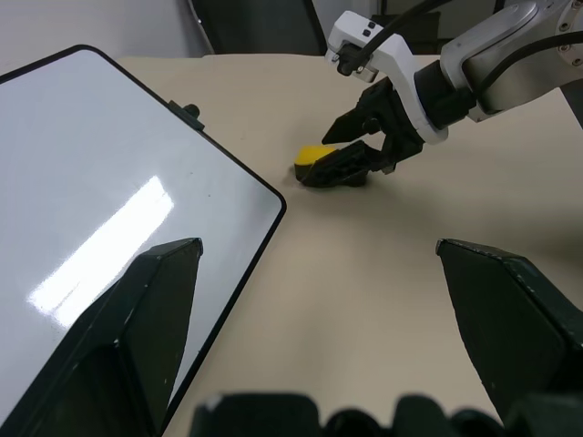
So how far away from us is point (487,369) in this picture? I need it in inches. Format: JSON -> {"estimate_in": 3}
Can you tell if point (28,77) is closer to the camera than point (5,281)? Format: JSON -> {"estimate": false}
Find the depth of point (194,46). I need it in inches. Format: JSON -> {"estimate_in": 36}
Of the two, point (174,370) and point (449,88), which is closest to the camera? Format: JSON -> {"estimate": "point (174,370)"}
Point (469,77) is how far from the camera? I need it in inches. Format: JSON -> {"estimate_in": 10}
